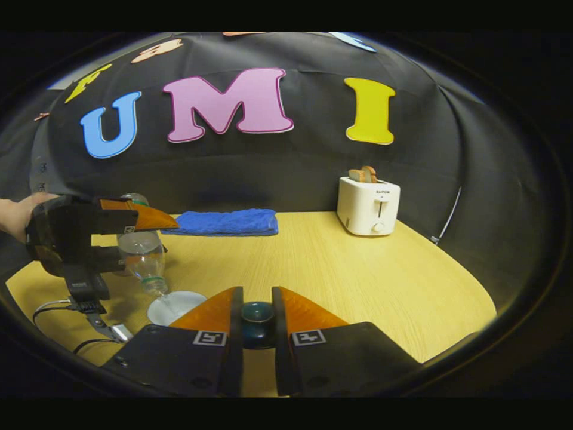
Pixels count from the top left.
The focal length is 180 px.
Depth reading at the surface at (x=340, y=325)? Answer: 0.078 meters
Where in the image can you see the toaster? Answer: (x=368, y=205)
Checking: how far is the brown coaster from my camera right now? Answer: This photo doesn't show any brown coaster.
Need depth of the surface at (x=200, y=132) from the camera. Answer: 0.431 meters
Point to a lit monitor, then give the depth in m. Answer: No lit monitor in view, so I can't say.
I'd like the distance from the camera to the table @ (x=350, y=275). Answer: 0.290 meters
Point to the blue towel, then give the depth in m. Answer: (x=225, y=222), 0.484 meters
